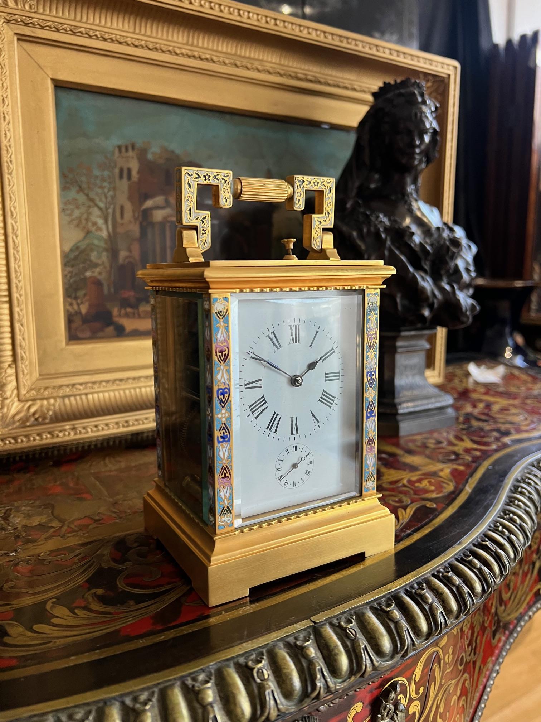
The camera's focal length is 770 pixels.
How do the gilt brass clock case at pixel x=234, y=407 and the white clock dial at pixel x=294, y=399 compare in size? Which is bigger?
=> When the gilt brass clock case at pixel x=234, y=407 is compared to the white clock dial at pixel x=294, y=399, the one with the greater longest dimension is the gilt brass clock case.
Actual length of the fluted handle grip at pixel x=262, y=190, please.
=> The estimate for the length of the fluted handle grip at pixel x=262, y=190 is 0.025 m.
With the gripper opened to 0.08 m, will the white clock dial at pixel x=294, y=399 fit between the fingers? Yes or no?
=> Yes
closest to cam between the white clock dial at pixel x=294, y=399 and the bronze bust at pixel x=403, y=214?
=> In the comparison between the white clock dial at pixel x=294, y=399 and the bronze bust at pixel x=403, y=214, the closer to the camera is the white clock dial.
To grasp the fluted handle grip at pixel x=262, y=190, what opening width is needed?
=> The physical width of the fluted handle grip at pixel x=262, y=190 comes out to 0.010 m.
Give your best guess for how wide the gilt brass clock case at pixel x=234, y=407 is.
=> Measured across, the gilt brass clock case at pixel x=234, y=407 comes to 0.090 m.
